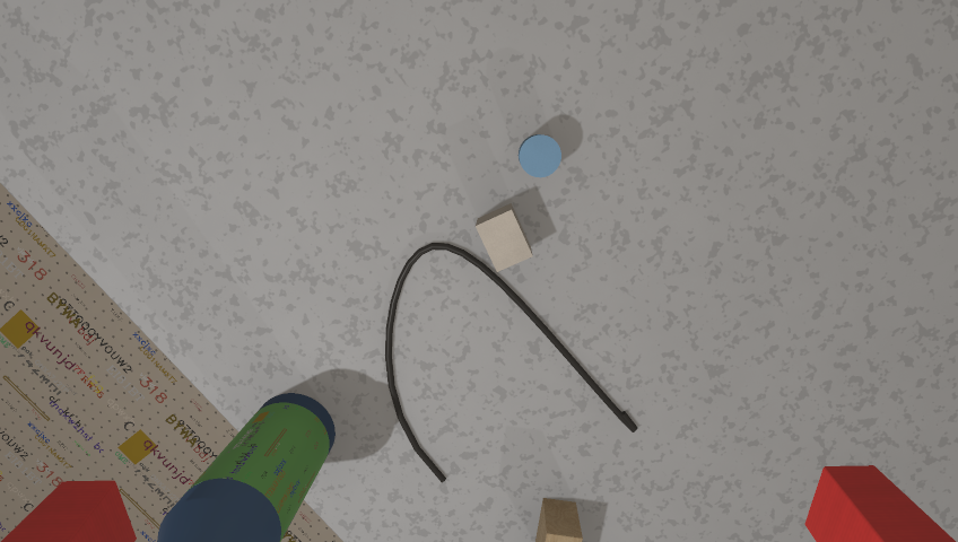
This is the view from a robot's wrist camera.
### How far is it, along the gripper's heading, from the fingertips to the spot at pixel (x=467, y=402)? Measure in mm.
270 mm.

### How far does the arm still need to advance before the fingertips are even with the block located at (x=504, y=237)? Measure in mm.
260 mm.

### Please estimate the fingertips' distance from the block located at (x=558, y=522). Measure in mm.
352 mm.

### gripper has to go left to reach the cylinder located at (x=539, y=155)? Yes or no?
No.

